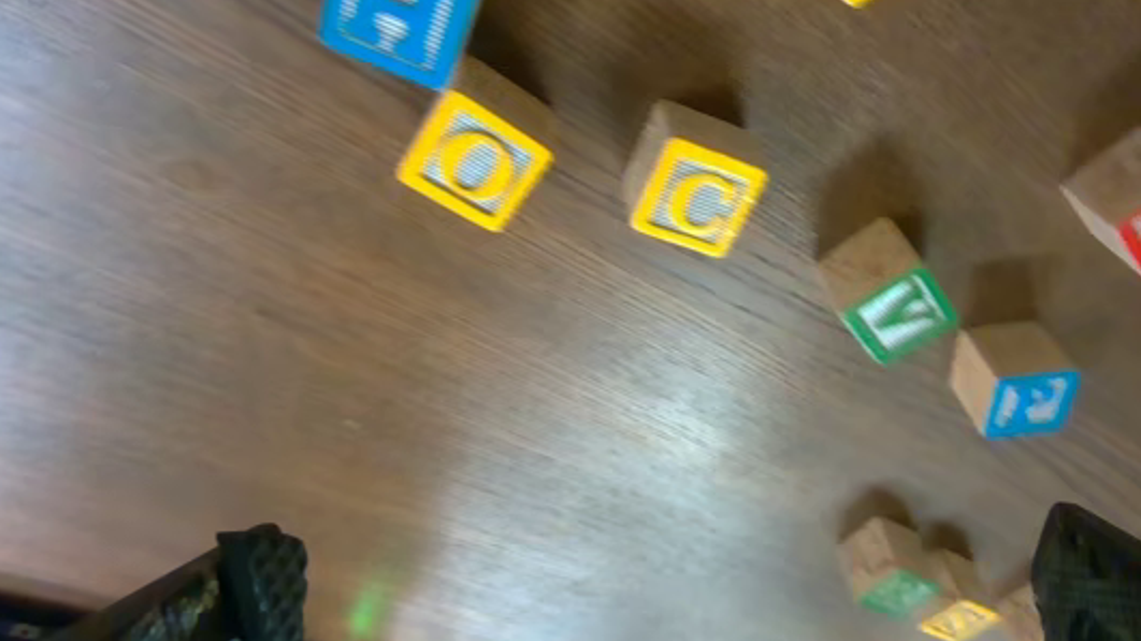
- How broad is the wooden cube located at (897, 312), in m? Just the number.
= 0.030
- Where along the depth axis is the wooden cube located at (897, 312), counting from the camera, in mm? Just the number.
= 225
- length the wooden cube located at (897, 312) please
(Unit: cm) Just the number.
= 4.2
